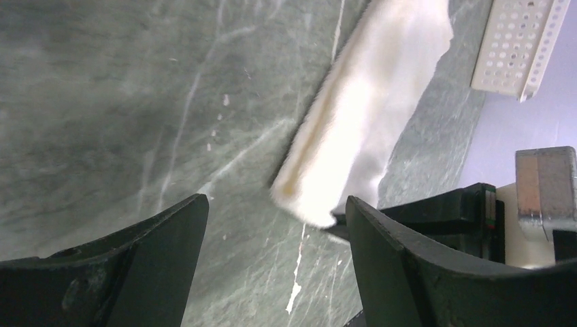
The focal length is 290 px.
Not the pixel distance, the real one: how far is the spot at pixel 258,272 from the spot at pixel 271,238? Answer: ~3.2cm
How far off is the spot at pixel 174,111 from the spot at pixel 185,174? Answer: ~3.8cm
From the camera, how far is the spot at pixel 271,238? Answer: ~25.2cm
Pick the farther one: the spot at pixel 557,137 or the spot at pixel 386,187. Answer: the spot at pixel 557,137
